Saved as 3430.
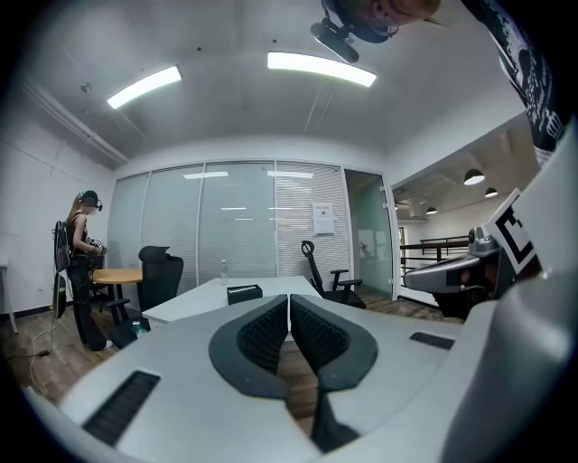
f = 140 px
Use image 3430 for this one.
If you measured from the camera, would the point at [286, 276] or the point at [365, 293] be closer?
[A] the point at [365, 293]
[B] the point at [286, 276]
B
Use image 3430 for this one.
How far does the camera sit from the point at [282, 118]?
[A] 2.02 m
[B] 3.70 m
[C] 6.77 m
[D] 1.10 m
A
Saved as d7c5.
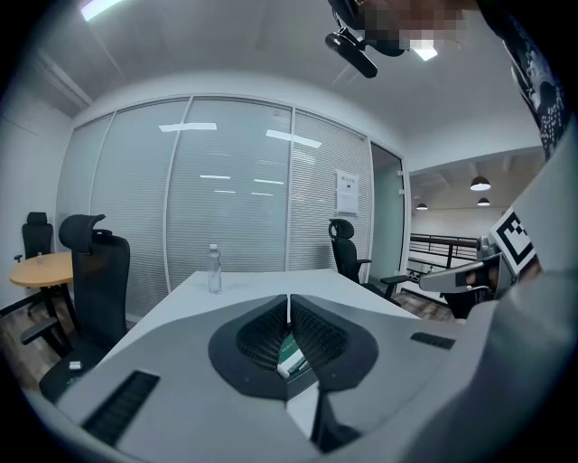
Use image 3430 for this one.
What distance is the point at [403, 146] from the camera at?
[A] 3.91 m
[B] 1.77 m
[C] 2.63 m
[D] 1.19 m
B
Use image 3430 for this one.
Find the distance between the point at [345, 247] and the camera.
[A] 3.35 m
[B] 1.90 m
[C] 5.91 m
B
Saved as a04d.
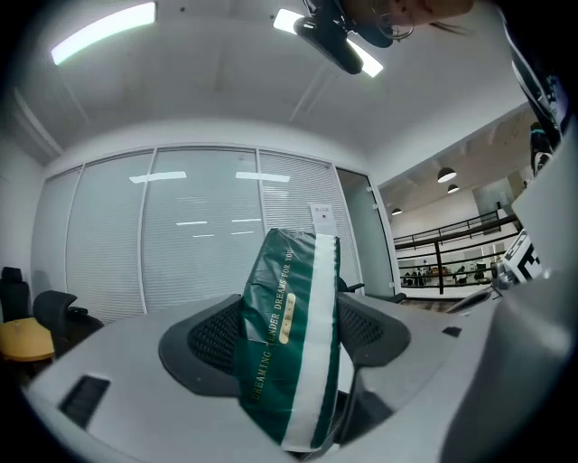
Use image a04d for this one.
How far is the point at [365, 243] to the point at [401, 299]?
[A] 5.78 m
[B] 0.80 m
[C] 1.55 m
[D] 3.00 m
C
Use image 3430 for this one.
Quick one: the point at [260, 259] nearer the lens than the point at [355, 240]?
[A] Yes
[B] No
A
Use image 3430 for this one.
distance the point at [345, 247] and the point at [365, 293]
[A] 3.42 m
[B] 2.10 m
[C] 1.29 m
C
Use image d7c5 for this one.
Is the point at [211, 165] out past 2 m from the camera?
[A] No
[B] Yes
A
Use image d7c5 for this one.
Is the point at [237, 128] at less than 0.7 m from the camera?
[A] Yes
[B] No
B
